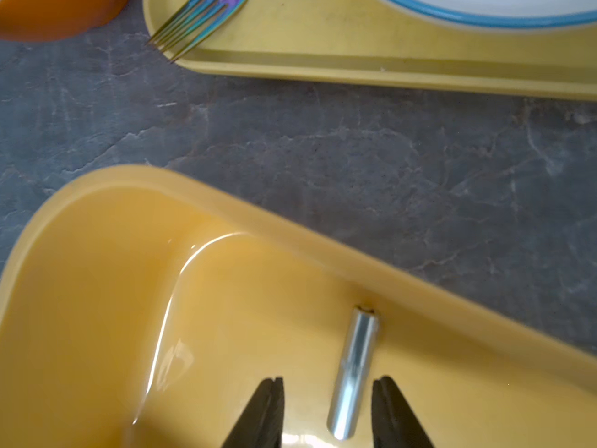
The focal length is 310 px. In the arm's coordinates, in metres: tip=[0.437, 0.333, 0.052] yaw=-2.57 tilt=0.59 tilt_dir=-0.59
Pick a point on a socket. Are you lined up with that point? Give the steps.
Socket: at (354, 373)
Where the gripper would land: (345, 361)
Error right in the image ≈ 0.004 m
Error up in the image ≈ -0.004 m
Image right, in the arm's axes = (cos(yaw), sin(yaw)) = (cos(-2.57), sin(-2.57)) = (-0.841, -0.541)
Image up, in the arm's axes = (-sin(yaw), cos(yaw)) = (0.541, -0.841)
Move = error right × image right + error up × image up = 0.004 × (-0.841, -0.541) + (-0.004) × (0.541, -0.841) = (-0.006, 0.001) m
Target = tip + move = (0.437, 0.333) + (-0.006, 0.001) = (0.431, 0.334) m
Distance to move = √((-0.006)² + 0.001²) = 0.006 m
Lined up (within 0.02 m)? 0.006 < 0.02, so yes
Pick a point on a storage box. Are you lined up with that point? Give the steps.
Storage box: at (85, 305)
Where the gripper would land: (345, 361)
Error right in the image ≈ -0.092 m
Error up in the image ≈ 0.021 m
Image right, in the arm's axes = (cos(yaw), sin(yaw)) = (cos(-2.57), sin(-2.57)) = (-0.841, -0.541)
Image up, in the arm's axes = (-sin(yaw), cos(yaw)) = (0.541, -0.841)
Move = error right × image right + error up × image up = -0.092 × (-0.841, -0.541) + 0.021 × (0.541, -0.841) = (0.089, 0.032) m
Target = tip + move = (0.437, 0.333) + (0.089, 0.032) = (0.526, 0.365) m
Distance to move = √(0.089² + 0.032²) = 0.095 m
Lined up (within 0.02 m)? 0.095 ≥ 0.02, so no
